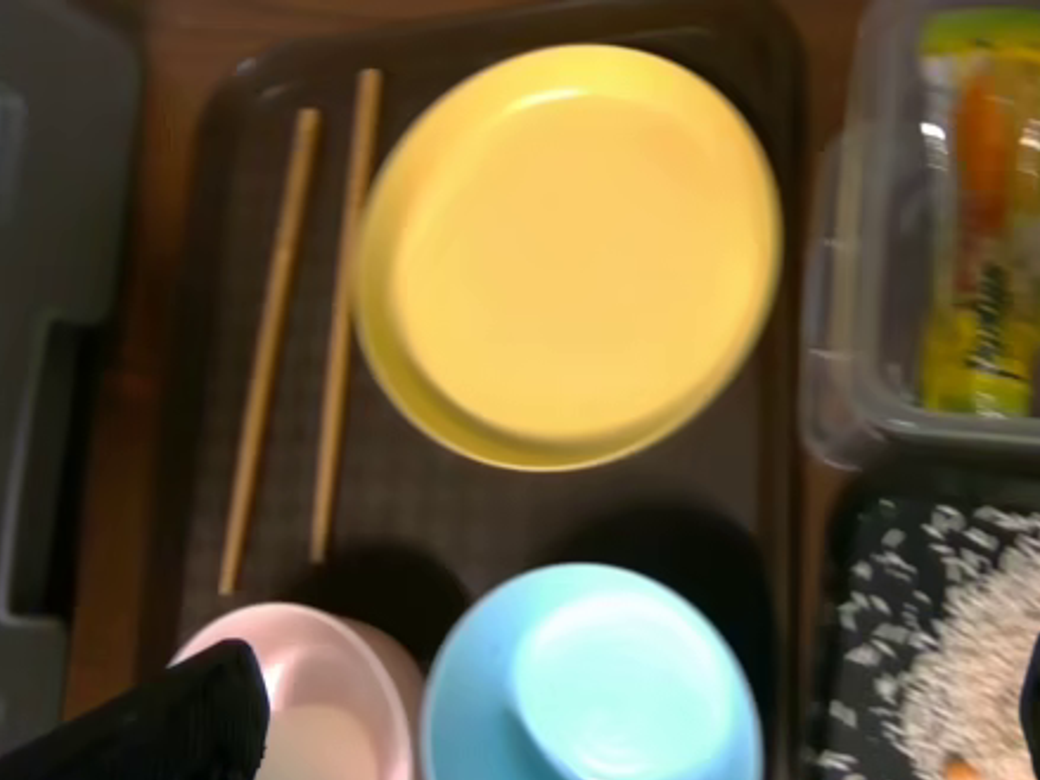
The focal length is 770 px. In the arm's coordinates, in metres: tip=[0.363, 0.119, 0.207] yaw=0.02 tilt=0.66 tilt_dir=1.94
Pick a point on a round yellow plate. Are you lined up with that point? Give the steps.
Round yellow plate: at (565, 283)
Going straight down, the gripper lands at: (770, 614)
Offset right in the picture: about -0.084 m
Offset up in the picture: about 0.138 m
Picture right, in the arm's axes = (cos(yaw), sin(yaw)) = (cos(0.02), sin(0.02)) = (1.000, 0.020)
Picture up, in the arm's axes = (-sin(yaw), cos(yaw)) = (-0.020, 1.000)
Move = offset right * picture right + offset up * picture up = -0.084 * (1.000, 0.020) + 0.138 * (-0.020, 1.000) = (-0.087, 0.136) m
Target = tip + move = (0.363, 0.119) + (-0.087, 0.136) = (0.276, 0.255) m
Length of the move = sqrt((-0.087)^2 + 0.136^2) = 0.161 m
Lined up (within 0.02 m)? 0.161 >= 0.02, so no
